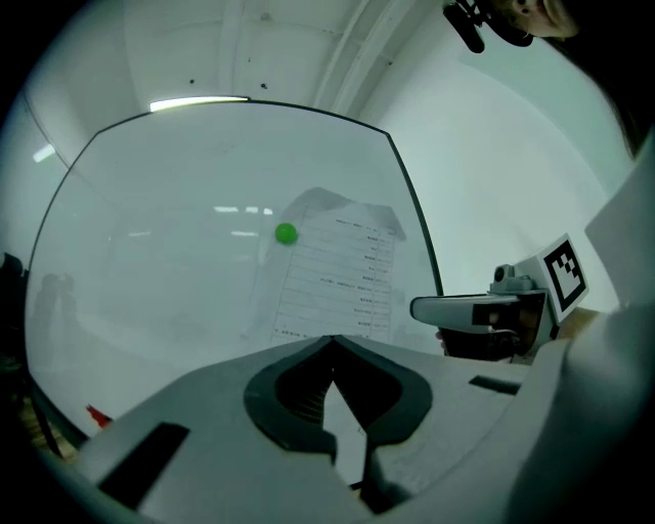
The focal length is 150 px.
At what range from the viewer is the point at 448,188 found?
0.66 m

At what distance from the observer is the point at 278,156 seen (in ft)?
0.87

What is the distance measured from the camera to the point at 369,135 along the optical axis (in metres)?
0.39

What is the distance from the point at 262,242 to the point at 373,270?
17.3cm

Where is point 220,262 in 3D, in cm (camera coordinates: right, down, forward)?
(-14.3, 0.2, 18.1)

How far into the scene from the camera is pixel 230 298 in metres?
0.17

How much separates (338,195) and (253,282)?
0.21 m

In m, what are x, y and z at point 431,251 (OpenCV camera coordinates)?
(0.227, -0.021, 0.304)

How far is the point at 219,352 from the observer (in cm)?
14.7

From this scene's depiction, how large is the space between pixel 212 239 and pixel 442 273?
73.8 cm

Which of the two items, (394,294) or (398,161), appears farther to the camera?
(398,161)

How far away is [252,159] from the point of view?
0.805ft

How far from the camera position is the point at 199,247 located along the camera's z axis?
0.18 meters

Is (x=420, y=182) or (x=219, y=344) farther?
(x=420, y=182)

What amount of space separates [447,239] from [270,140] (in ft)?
2.72

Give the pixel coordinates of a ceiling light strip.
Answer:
[200,101]

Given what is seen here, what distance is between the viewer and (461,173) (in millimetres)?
583
